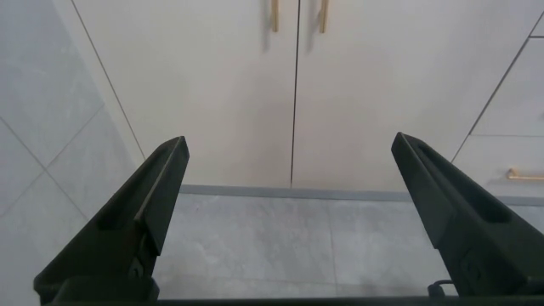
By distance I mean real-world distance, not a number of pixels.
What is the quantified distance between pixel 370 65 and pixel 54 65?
23.19 inches

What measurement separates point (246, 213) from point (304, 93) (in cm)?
48.6

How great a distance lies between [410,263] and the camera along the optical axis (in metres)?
0.80

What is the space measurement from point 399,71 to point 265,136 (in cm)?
33.3

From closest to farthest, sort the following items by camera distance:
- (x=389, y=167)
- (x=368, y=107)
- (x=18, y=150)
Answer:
1. (x=18, y=150)
2. (x=368, y=107)
3. (x=389, y=167)

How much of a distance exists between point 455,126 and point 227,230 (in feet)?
2.30

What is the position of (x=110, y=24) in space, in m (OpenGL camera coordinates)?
(-0.301, 0.243, -0.505)

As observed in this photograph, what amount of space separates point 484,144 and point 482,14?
352mm

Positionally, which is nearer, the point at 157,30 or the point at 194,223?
the point at 157,30

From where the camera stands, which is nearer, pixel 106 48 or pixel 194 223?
pixel 106 48

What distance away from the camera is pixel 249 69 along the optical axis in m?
0.57

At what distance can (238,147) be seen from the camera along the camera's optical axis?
2.388 ft

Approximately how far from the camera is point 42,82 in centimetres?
45.5

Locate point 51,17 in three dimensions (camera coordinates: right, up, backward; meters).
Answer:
(-0.387, 0.240, -0.472)

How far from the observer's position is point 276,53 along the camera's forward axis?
540 millimetres

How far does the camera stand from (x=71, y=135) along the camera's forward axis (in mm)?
527

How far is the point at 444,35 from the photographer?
0.50 m

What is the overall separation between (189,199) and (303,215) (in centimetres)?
39.9

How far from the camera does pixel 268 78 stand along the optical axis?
58.0cm

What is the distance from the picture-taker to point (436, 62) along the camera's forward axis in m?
0.54

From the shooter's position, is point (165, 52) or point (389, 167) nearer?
point (165, 52)

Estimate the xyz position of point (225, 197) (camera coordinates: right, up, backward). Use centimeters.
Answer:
(-16.4, -14.9, -96.3)

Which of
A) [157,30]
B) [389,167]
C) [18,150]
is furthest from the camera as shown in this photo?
[389,167]
